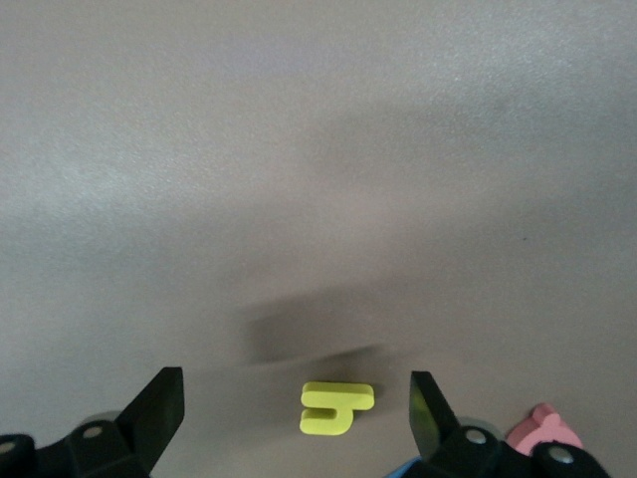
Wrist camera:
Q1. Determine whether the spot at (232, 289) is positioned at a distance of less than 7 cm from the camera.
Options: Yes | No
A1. No

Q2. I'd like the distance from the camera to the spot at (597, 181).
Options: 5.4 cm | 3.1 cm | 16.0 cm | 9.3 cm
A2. 16.0 cm

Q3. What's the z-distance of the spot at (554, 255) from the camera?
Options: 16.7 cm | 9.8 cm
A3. 16.7 cm

